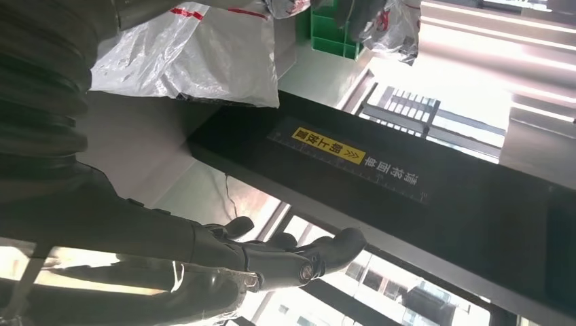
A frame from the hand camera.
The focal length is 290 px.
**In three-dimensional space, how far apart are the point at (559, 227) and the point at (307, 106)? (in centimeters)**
29.8 centimeters

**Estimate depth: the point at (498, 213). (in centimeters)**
29.3 centimeters

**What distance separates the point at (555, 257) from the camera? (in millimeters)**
265 millimeters

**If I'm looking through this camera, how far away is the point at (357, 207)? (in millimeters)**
301 millimeters

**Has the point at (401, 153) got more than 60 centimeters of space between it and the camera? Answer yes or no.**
no

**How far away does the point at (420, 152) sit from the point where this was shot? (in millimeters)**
342 millimeters

